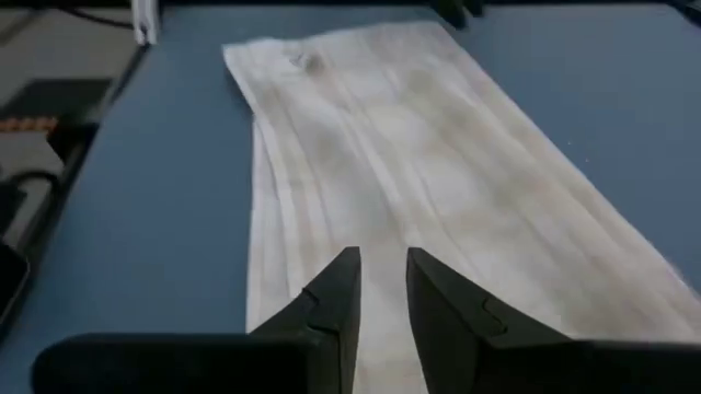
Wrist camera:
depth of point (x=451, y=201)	22.5 cm
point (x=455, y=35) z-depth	42.2 cm
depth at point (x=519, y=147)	26.4 cm
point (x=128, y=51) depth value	36.1 cm
